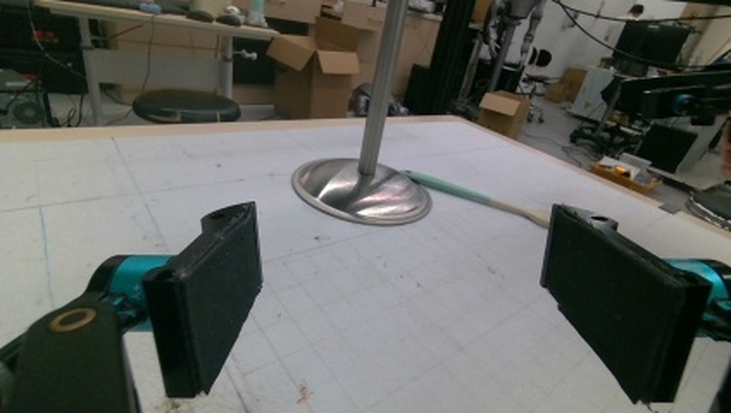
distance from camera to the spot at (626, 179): 2.4 m
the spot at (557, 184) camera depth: 0.5 m
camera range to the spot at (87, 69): 1.7 m
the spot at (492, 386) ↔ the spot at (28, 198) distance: 0.4 m
